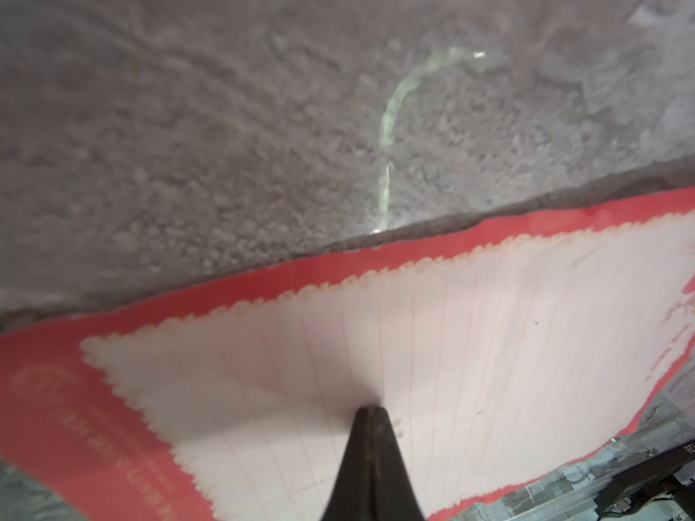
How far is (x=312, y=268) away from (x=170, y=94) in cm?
3.5

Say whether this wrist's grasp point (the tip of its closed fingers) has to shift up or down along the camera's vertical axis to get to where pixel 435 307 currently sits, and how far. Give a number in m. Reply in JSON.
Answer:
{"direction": "up", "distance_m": 0.037}

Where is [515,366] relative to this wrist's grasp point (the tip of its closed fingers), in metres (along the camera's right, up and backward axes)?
(0.050, 0.015, 0.000)

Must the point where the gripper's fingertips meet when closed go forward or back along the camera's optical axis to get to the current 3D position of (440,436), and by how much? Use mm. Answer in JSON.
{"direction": "forward", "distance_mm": 17}

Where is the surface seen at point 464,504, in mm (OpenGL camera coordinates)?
(70, -134, -168)

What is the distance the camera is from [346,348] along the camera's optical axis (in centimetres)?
7.6

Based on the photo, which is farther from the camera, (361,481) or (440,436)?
(440,436)

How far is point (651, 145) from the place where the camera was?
2.55 inches

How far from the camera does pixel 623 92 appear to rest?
56 mm

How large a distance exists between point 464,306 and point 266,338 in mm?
51

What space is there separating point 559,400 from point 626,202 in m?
0.087

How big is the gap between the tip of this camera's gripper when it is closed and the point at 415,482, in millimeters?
61

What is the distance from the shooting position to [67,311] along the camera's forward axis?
5.7 cm

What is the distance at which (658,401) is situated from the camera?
0.167m

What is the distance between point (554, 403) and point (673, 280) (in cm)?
6.3

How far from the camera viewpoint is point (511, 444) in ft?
0.434

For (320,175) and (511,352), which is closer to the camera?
(320,175)

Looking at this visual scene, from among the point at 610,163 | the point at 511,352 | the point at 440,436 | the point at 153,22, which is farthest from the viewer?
the point at 440,436

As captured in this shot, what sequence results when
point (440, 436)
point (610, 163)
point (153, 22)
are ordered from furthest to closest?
point (440, 436)
point (610, 163)
point (153, 22)

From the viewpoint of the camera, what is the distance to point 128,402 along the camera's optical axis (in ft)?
0.228

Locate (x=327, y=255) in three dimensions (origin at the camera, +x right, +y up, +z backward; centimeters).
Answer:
(-0.4, 0.1, -6.2)

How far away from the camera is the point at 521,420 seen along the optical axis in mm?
120

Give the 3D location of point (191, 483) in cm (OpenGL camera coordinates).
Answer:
(-4.6, -6.2, -9.2)

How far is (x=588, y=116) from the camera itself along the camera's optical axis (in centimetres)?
5.8

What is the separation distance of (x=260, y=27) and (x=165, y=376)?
0.066m

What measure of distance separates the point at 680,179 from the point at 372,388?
10.2 centimetres

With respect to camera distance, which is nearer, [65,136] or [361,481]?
[65,136]
